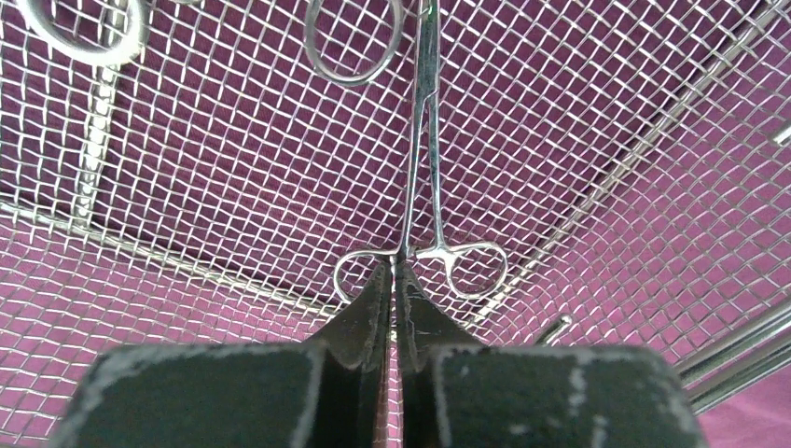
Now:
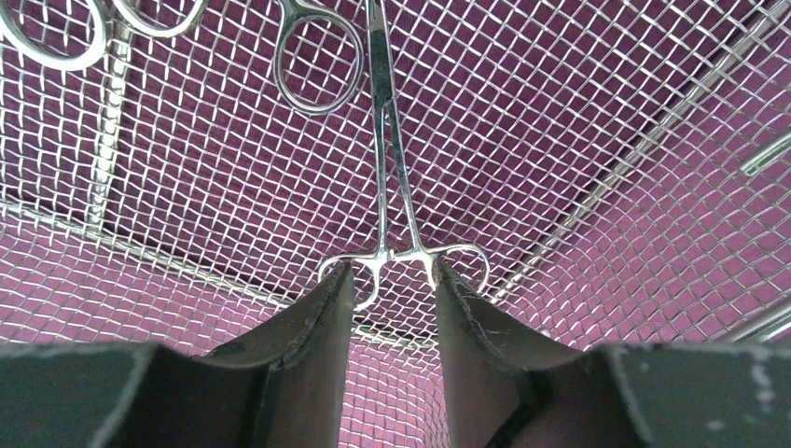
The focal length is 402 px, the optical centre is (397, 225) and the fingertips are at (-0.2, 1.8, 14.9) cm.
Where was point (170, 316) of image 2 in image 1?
[166, 317]
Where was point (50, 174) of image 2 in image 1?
[32, 161]
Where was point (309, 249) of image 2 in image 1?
[318, 239]
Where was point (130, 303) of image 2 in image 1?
[122, 304]
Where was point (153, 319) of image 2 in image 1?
[148, 320]
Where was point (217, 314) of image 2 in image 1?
[217, 312]
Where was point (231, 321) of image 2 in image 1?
[232, 320]
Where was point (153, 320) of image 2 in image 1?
[148, 321]
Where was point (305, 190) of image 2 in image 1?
[316, 175]
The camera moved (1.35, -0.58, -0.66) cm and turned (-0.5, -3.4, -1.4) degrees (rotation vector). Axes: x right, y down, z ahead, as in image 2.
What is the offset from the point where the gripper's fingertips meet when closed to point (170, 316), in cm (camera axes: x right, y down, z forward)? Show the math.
Same point in image 1: (166, 317)
Lens distortion: small
Without the rotation = (166, 317) rotated by (0.5, 3.4, 1.4) degrees = (195, 305)
Shift in x = 195 - 170 = 25 px
Pixels from centre = 195 - 397 = -202 px
Depth = (focal length × move right - pixels from centre × move ahead) / shift = (402 × 1.35 - (-202) × (-0.66)) / 25 = (542.7 - 133.32) / 25 = 409.38 / 25 = 16.4 cm
Right of the camera ≈ -9.4 cm
Down from the camera ≈ 3.8 cm
From the fingertips = (right, down, depth) - fingertips = (-9.4, 3.8, 16.4) - (-0.2, 1.8, 14.9) = (-9.2, 2.0, 1.5) cm
Between the fingers? no
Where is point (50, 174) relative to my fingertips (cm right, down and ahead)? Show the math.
Same point in image 1: (32, 161)
Lens distortion: small
Without the rotation = (32, 161) rotated by (0.5, 3.4, 1.4) degrees = (74, 152)
Shift in x = 74 - 50 = 24 px
Pixels from centre = 74 - 397 = -323 px
Depth = (focal length × move right - pixels from centre × move ahead) / shift = (402 × 1.35 - (-323) × (-0.66)) / 24 = (542.7 - 213.18) / 24 = 329.52 / 24 = 13.7 cm
Right of the camera ≈ -12.0 cm
Down from the camera ≈ -1.8 cm
From the fingertips = (right, down, depth) - fingertips = (-12.0, -1.8, 13.7) - (-0.2, 1.8, 14.9) = (-11.8, -3.6, -1.2) cm
Between the fingers? no
